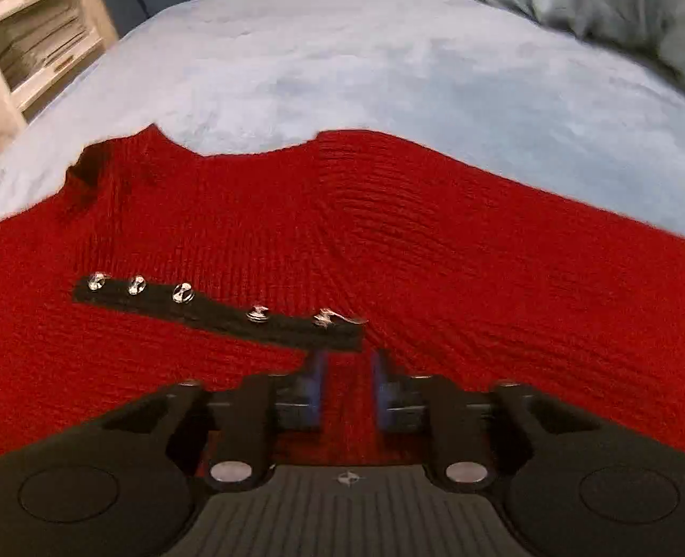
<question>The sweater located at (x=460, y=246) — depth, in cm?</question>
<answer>18.6 cm</answer>
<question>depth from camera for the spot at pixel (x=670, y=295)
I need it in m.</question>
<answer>0.157 m</answer>
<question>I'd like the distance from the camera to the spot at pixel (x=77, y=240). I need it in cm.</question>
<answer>22.9 cm</answer>
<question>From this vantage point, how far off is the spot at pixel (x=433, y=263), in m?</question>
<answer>0.181 m</answer>
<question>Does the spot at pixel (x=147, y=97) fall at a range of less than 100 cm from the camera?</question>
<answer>yes</answer>
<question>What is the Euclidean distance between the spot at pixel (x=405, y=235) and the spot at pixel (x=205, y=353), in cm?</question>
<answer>10.8 cm</answer>
